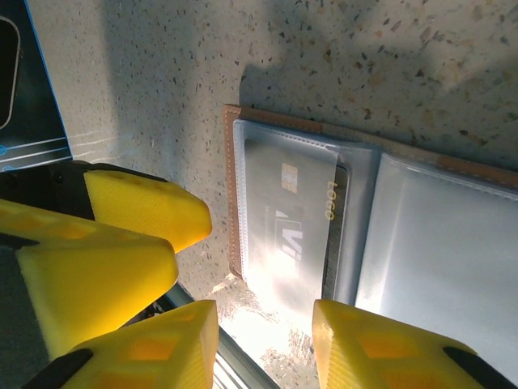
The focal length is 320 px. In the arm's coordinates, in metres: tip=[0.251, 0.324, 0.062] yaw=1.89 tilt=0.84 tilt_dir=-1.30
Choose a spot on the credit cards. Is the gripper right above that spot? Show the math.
Credit cards: pixel (291, 219)
Where the gripper would land: (347, 259)
Offset right in the image ~ -0.028 m
Offset up in the image ~ 0.006 m
Image right, in the arm's axes = (cos(yaw), sin(yaw)) = (cos(1.89), sin(1.89)) = (-0.314, 0.949)
Image up, in the arm's axes = (-sin(yaw), cos(yaw)) = (-0.949, -0.314)
Move = offset right * image right + offset up * image up = -0.028 * (-0.314, 0.949) + 0.006 * (-0.949, -0.314) = (0.003, -0.028) m
Target = tip + move = (0.251, 0.324) + (0.003, -0.028) = (0.254, 0.296) m
Length of the move = sqrt(0.003**2 + (-0.028)**2) = 0.028 m
Lined up (within 0.02 m)? 0.028 >= 0.02, so no
